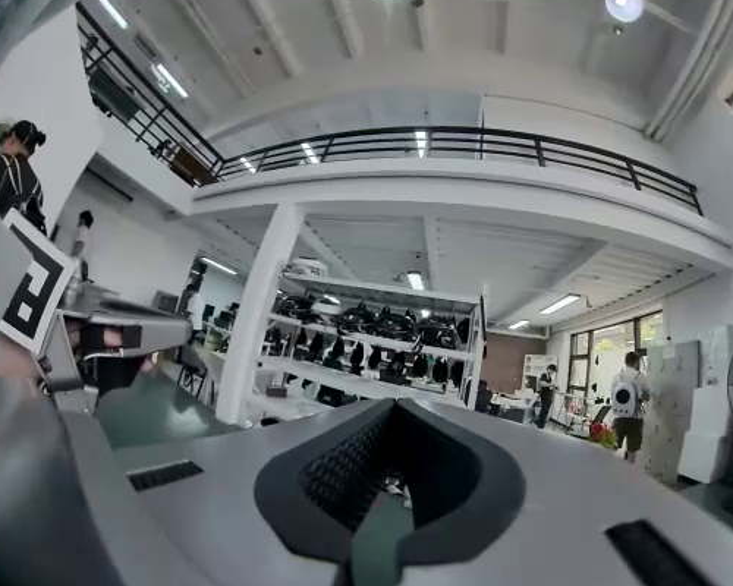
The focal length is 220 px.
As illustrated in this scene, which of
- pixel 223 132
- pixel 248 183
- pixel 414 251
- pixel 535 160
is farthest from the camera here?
pixel 223 132

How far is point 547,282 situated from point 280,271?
12.868 feet

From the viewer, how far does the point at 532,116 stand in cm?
213.2

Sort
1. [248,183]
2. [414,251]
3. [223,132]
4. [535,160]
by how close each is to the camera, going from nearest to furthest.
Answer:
[535,160] → [248,183] → [414,251] → [223,132]

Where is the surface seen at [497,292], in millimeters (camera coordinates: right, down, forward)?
(2619, -13, 3969)

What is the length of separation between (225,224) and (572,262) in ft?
19.300

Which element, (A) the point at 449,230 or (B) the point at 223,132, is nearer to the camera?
(A) the point at 449,230

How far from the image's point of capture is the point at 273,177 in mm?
2496

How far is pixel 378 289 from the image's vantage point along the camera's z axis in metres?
1.939

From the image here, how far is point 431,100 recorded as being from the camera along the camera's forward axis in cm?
378.7

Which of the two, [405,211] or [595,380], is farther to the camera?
[595,380]

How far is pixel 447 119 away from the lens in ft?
13.416

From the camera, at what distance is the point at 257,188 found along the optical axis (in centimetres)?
266.7

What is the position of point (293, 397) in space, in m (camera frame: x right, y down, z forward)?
(-0.847, 1.187, 2.381)

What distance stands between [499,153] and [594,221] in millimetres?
1270

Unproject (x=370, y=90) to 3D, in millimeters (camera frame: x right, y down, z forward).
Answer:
(-42, -3458, 3011)

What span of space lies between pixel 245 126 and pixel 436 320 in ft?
19.115

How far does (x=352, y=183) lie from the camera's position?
2138mm

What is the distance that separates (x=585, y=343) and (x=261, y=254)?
6.971m

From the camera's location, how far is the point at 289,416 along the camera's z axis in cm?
185.4

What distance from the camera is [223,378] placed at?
2008 millimetres

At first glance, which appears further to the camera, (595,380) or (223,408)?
(595,380)

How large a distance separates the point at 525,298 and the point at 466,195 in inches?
132.19
